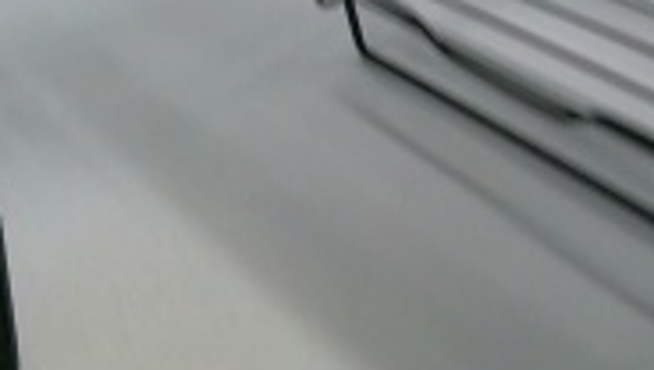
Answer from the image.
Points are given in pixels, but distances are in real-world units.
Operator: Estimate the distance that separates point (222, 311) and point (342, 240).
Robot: Around 4.8 centimeters.
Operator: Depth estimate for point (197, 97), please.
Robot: Around 34.0 centimeters.
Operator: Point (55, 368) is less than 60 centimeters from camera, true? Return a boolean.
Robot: True
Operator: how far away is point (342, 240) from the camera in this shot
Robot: Around 26.9 centimeters.
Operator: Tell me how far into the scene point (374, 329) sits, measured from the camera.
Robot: Around 24.3 centimeters.
